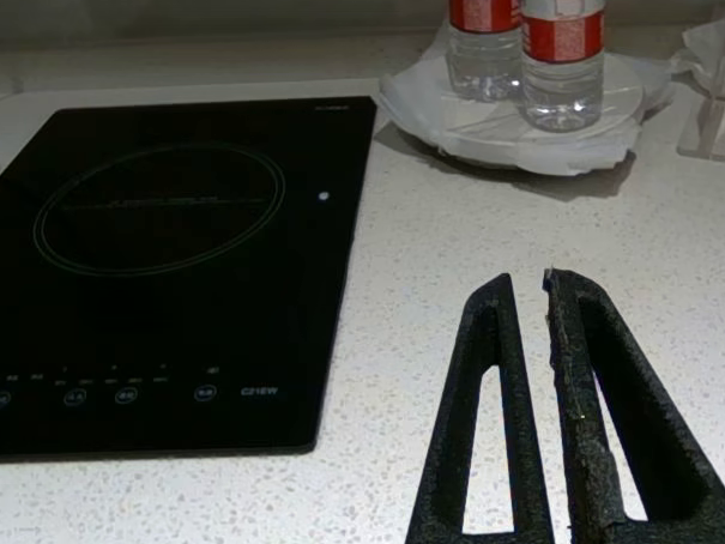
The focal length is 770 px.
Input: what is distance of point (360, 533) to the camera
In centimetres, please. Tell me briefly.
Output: The camera is 38.2 cm from point (360, 533).
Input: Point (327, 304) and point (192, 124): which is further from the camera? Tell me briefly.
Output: Point (192, 124) lies farther out.
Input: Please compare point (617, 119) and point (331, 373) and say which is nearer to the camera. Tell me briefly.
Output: Going with point (331, 373).
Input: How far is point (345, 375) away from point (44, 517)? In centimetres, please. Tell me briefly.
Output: Around 17.4 cm.
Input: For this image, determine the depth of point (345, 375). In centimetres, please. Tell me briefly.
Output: The depth is 47.2 cm.
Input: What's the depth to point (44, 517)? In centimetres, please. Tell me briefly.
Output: Roughly 42.1 cm from the viewpoint.
